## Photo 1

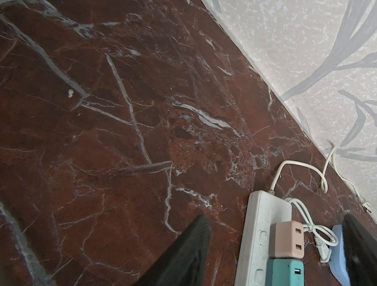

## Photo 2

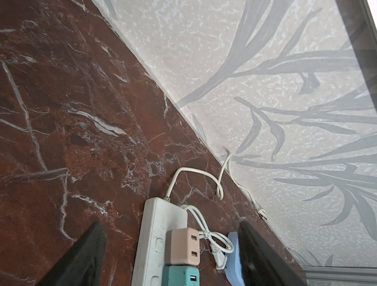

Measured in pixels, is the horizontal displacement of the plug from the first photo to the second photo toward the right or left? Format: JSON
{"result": "left"}
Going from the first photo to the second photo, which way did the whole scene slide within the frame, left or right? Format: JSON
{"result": "left"}
